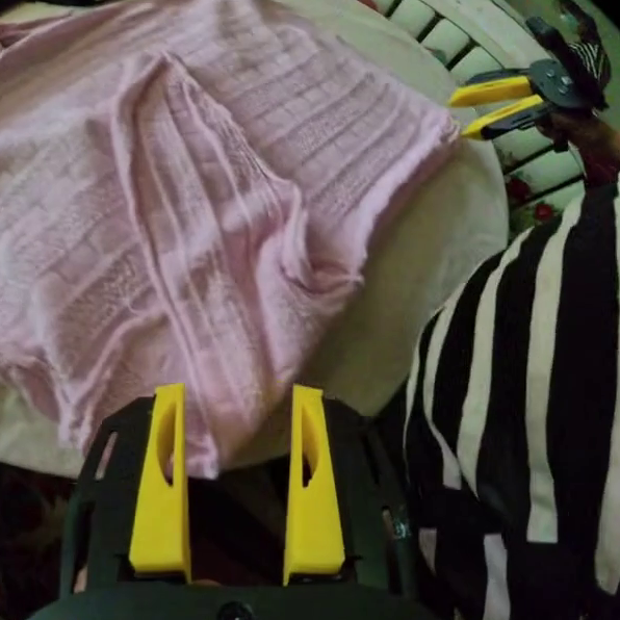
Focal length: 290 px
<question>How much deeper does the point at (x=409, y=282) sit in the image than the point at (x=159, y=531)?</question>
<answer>9.6 inches farther.</answer>
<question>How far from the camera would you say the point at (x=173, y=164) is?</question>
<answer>7.8 inches.</answer>
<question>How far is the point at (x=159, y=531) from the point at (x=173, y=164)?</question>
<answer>roughly 9.1 inches</answer>
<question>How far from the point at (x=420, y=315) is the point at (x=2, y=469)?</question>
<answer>That's roughly 17.5 inches.</answer>
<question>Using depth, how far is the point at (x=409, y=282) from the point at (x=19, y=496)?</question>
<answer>About 17.5 inches, straight-line.</answer>
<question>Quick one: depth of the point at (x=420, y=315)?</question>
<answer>Roughly 11.5 inches from the viewpoint.</answer>
